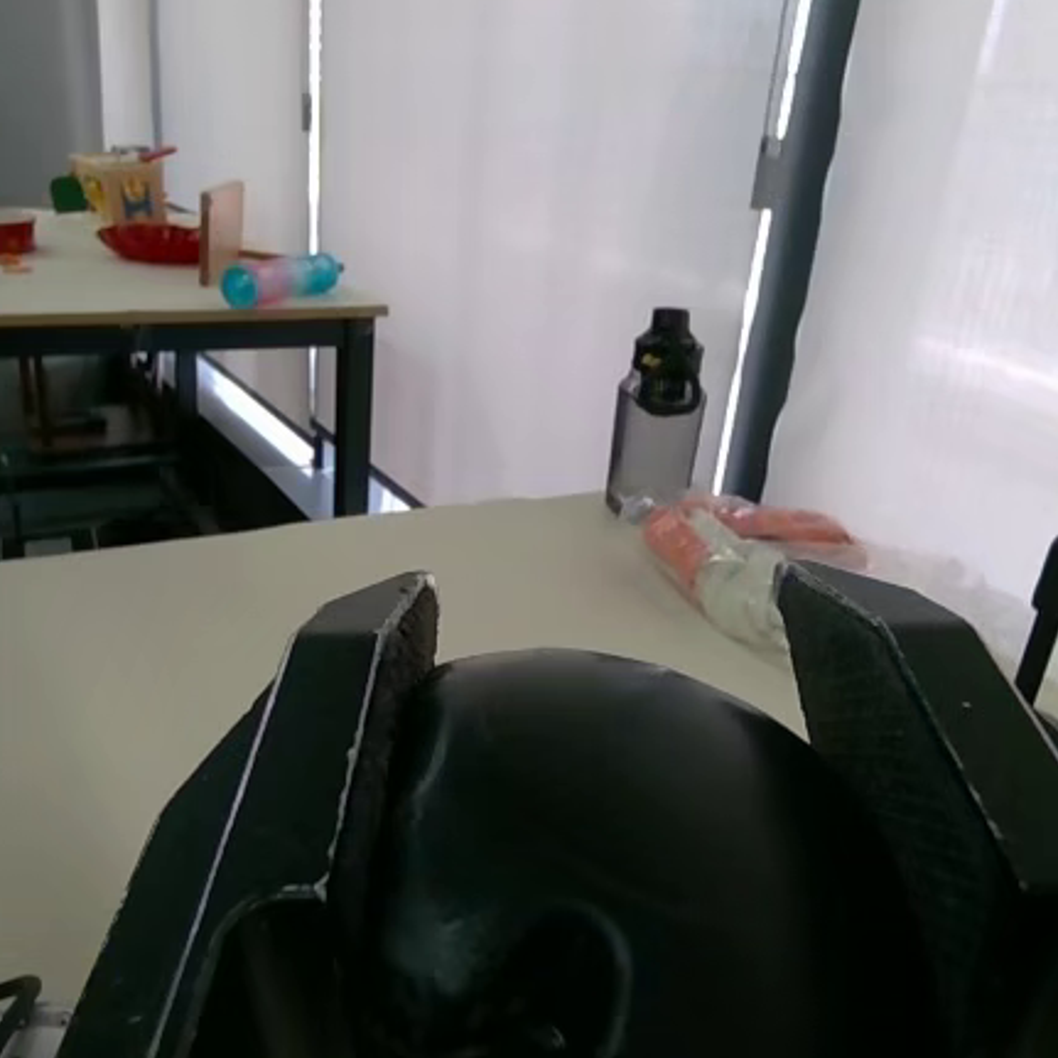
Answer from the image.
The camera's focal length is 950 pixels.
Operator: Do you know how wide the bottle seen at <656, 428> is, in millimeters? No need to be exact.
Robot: 83 mm
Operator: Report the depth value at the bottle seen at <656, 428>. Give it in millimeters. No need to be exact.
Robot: 939 mm
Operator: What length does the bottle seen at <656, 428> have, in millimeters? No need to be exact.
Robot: 183 mm
